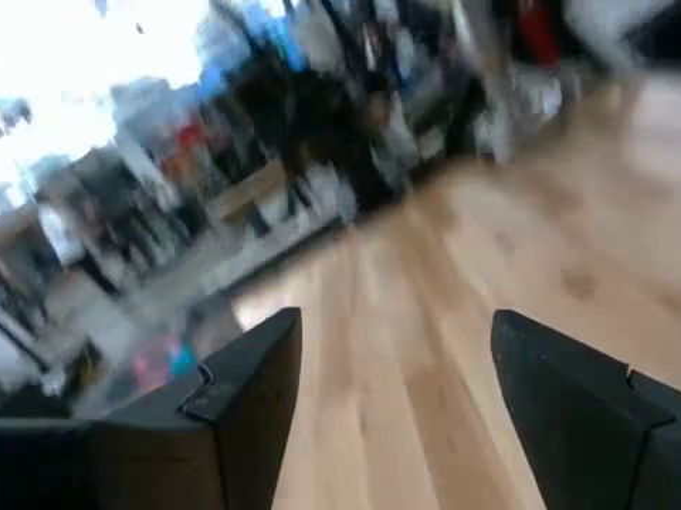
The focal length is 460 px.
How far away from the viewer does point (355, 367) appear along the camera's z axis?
0.396 metres

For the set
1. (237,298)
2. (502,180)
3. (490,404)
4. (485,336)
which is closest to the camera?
(490,404)

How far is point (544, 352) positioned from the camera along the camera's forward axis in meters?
0.081

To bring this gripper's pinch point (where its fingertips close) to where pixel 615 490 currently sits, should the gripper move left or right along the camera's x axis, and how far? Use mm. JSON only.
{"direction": "right", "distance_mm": 24}

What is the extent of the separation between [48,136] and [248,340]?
356.9 centimetres

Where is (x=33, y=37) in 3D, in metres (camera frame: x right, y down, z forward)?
(-1.844, -1.309, 2.819)

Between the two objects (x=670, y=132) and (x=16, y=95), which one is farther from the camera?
(x=16, y=95)

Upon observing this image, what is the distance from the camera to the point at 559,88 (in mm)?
575

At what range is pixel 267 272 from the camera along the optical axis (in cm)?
71.9

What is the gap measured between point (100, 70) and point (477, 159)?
119.15 inches

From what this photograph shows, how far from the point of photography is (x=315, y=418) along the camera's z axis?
0.370 meters

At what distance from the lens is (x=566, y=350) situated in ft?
0.262

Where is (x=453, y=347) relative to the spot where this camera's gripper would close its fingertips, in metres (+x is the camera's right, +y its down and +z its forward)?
(0.071, 0.050, 0.233)

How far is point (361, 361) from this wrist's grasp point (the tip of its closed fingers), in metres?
0.296

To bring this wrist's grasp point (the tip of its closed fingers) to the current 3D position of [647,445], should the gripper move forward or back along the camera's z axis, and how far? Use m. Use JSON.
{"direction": "back", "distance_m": 0.053}

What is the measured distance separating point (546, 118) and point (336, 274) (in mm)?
328

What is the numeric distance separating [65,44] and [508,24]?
122.41 inches

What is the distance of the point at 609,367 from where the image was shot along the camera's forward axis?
0.240 feet

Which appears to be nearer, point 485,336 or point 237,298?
point 485,336

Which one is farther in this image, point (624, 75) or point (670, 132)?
point (624, 75)

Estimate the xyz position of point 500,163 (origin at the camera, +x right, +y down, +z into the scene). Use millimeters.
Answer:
(194, -111, 551)

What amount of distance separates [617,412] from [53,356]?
13.341 feet

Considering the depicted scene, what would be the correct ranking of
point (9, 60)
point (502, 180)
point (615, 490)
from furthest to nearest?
point (9, 60) → point (502, 180) → point (615, 490)

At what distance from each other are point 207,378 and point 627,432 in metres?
0.060

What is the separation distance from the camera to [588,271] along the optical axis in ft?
1.063

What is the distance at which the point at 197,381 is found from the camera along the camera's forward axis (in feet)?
0.232

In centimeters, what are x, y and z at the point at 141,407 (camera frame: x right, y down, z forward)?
(-2.7, 2.1, 6.3)
